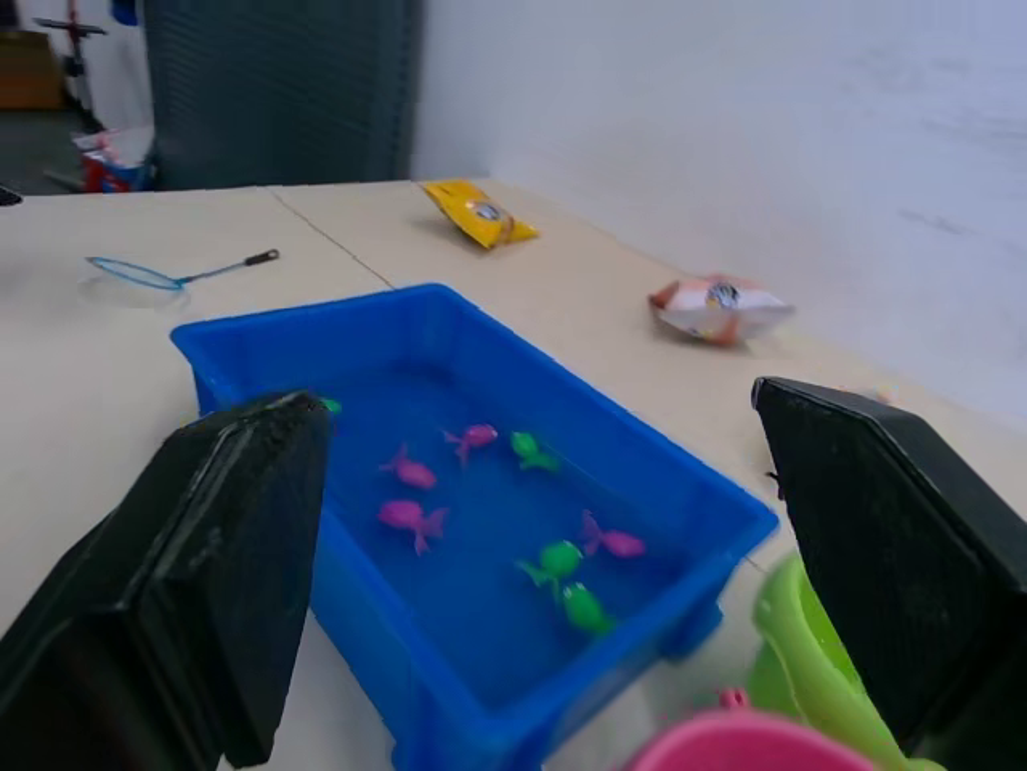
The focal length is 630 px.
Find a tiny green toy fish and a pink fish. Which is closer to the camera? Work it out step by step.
Tiny green toy fish: at (525, 448), depth: about 40.2 cm
Pink fish: at (405, 514), depth: about 33.7 cm
Comparison: 33.7 < 40.2
Closer to the camera: pink fish
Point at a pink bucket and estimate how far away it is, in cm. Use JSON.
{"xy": [740, 739], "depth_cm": 20.1}
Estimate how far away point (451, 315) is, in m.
0.450
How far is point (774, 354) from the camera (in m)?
0.677
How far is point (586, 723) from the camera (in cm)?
27.1
